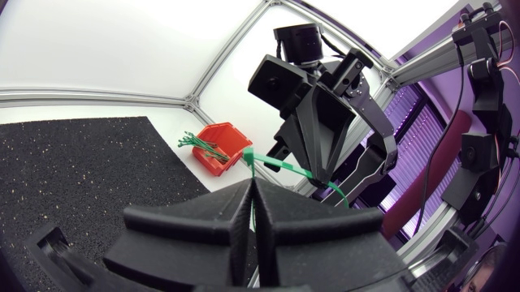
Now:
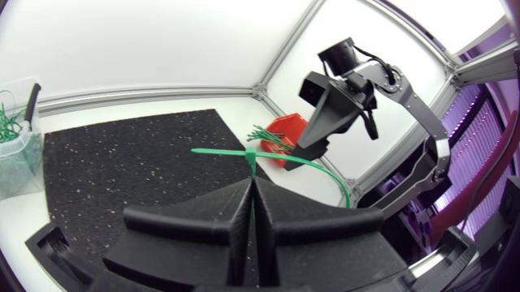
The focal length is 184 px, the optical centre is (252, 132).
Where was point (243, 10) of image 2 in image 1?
[183, 17]
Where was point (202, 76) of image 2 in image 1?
[136, 83]
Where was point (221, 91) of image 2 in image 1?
[153, 100]
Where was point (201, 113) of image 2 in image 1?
[132, 119]
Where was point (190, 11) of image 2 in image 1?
[134, 13]
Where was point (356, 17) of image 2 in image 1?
hidden
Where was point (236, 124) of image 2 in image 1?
[168, 133]
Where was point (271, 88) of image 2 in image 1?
[203, 99]
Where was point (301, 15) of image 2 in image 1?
[237, 27]
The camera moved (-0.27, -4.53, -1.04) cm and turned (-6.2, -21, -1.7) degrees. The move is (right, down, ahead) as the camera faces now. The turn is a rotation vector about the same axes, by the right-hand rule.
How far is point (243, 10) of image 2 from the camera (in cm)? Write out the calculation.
Match in image 1: (183, 17)
Lens distortion: too large to triangulate
Estimated depth: about 56.3 cm
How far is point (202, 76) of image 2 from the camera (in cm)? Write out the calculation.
Match in image 1: (136, 83)
Lens distortion: too large to triangulate
Estimated depth: about 69.8 cm
